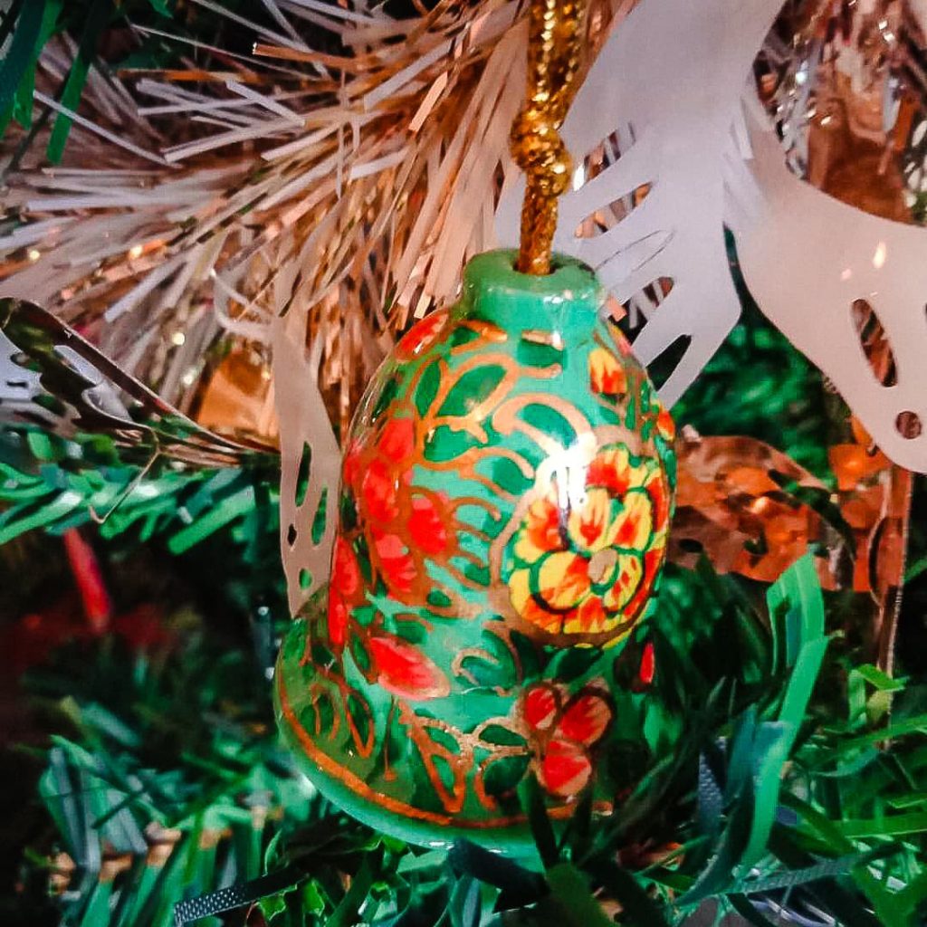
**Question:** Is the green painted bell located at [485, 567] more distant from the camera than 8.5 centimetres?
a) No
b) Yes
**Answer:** b) Yes

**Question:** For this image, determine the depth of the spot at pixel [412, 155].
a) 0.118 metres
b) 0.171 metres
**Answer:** b) 0.171 metres

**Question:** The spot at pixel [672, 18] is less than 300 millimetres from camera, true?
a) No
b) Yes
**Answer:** b) Yes

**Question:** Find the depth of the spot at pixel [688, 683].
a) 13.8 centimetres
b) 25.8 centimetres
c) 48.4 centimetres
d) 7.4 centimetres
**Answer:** a) 13.8 centimetres

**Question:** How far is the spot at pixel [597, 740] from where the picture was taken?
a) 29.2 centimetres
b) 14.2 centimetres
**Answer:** b) 14.2 centimetres

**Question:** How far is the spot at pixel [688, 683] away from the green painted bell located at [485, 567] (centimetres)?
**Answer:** 2.3 centimetres

